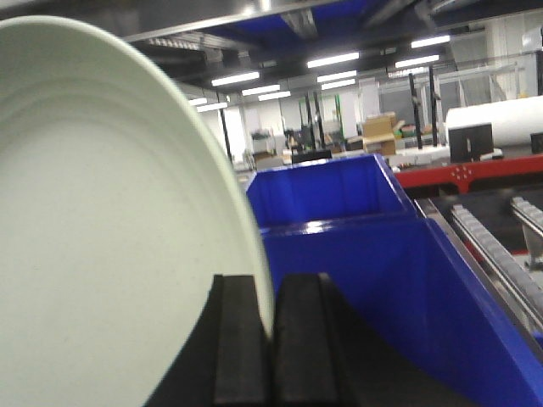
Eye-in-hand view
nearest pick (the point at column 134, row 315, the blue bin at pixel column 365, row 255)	the point at column 134, row 315
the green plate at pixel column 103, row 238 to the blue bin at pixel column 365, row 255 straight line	21 inches
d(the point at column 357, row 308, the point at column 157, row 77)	25 inches
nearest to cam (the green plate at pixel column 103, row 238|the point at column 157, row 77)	the point at column 157, row 77
